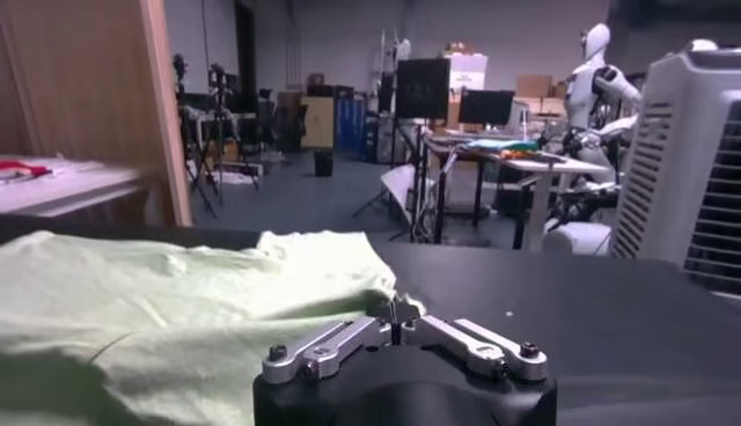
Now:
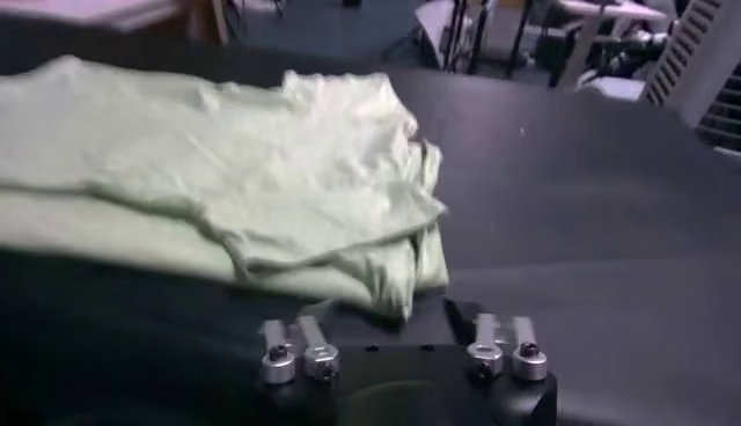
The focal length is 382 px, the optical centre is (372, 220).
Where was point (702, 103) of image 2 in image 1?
[680, 247]
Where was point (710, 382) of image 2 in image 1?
out of view
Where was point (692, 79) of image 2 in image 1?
[661, 225]
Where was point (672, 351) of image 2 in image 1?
out of view
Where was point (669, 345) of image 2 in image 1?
out of view
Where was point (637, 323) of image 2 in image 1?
out of view
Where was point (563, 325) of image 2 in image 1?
out of view
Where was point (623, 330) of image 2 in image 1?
out of view
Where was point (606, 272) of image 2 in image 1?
out of view
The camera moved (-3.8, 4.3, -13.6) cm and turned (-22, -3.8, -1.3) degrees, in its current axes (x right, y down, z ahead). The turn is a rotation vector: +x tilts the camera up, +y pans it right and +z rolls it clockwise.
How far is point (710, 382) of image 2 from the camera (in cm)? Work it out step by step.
Same point in image 1: out of view, so can't triangulate
Depth: about 28.5 cm
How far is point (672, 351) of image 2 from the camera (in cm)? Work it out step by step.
Same point in image 1: out of view, so can't triangulate
Depth: about 30.6 cm
